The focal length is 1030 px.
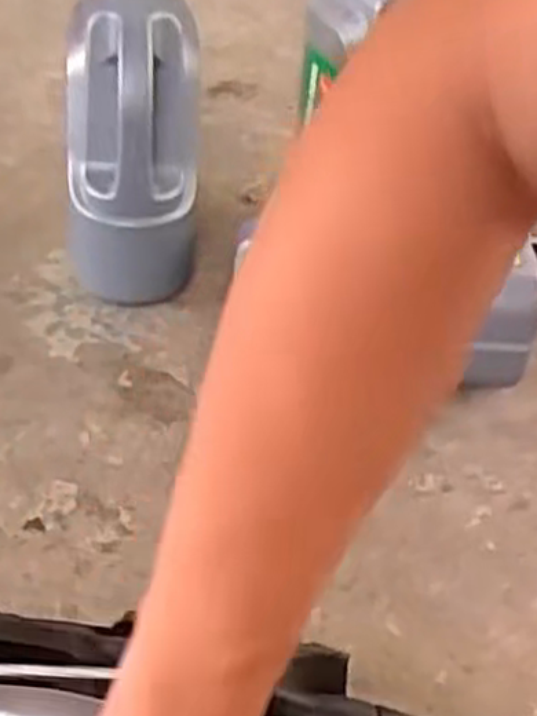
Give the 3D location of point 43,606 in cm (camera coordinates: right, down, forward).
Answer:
(-12.7, 14.1, 57.5)

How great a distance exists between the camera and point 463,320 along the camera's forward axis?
1.001ft

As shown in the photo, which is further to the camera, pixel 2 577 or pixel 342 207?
pixel 2 577

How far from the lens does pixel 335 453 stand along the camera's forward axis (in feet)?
1.050

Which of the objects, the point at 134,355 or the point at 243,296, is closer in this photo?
the point at 243,296

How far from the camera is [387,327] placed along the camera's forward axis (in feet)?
0.995

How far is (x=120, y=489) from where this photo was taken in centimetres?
65.3

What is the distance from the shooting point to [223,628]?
0.338 meters

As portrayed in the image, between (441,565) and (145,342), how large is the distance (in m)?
0.275

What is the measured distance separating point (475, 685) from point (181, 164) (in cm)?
42.5

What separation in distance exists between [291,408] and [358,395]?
0.82 inches

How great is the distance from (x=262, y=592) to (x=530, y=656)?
30.8cm

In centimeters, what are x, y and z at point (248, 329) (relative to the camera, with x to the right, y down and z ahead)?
(-0.6, -0.8, 30.8)

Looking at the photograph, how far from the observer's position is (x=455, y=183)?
0.911 feet

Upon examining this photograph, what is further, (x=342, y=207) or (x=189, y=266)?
(x=189, y=266)

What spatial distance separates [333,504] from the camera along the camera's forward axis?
32.6cm

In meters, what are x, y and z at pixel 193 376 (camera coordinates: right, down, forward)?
(-0.054, 0.014, 0.747)

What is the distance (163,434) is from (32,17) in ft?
2.338

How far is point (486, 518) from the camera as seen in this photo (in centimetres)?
66.9

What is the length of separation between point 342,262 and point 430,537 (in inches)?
15.39

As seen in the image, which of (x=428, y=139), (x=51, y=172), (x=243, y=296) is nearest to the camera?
(x=428, y=139)

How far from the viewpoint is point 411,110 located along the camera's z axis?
271 millimetres

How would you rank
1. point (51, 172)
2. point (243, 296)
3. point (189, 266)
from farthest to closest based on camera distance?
point (51, 172)
point (189, 266)
point (243, 296)
